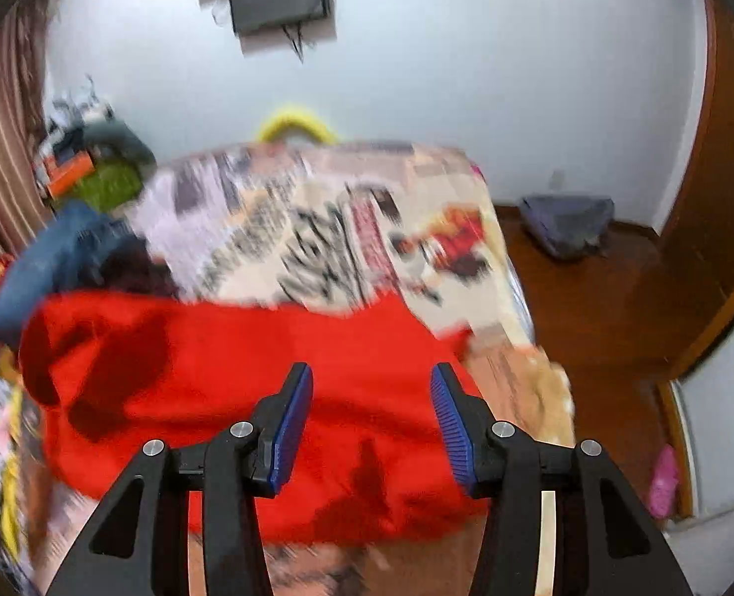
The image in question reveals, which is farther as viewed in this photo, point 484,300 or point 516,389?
point 484,300

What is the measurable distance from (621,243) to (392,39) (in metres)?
1.507

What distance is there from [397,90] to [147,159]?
1338 millimetres

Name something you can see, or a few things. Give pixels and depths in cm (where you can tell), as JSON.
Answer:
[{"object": "red garment", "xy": [229, 389]}, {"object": "bed", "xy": [329, 215], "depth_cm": 51.1}]

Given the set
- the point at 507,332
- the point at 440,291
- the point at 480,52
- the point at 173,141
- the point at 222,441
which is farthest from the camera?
the point at 173,141

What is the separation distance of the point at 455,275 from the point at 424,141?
100.6cm

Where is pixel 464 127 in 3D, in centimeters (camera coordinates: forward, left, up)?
(111.9, -41.7, 73.0)

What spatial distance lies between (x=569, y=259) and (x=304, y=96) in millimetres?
1349

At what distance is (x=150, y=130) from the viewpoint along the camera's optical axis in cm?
114.2

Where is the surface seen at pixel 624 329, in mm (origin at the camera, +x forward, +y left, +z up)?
(878, -1003, -127)

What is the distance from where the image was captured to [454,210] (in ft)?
1.694

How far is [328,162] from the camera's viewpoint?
0.549 meters

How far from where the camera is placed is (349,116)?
113.7 cm

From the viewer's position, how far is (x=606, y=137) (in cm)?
97.7

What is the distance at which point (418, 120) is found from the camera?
44.27 inches

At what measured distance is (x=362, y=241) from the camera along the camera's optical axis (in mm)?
477

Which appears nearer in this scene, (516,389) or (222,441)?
(222,441)

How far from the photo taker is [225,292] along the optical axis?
35.8 cm
